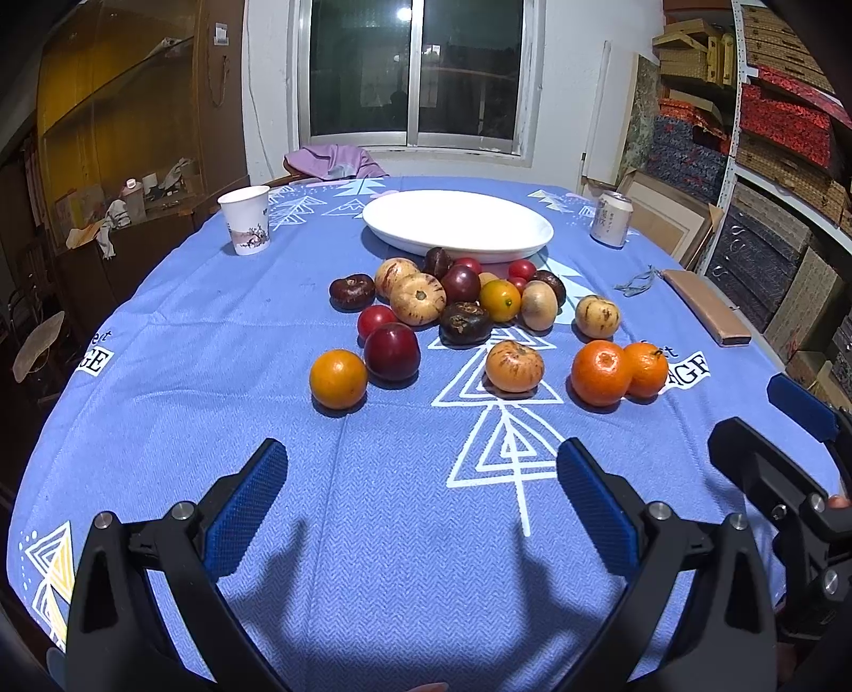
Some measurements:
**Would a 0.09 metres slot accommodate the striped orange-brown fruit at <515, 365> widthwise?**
yes

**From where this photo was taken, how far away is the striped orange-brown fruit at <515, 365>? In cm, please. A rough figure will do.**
approx. 21 centimetres

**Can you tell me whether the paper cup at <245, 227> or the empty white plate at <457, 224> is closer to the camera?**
the paper cup

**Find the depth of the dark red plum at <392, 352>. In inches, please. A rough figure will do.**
approx. 8 inches

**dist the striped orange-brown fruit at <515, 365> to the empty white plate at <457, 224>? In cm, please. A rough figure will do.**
approx. 32 centimetres

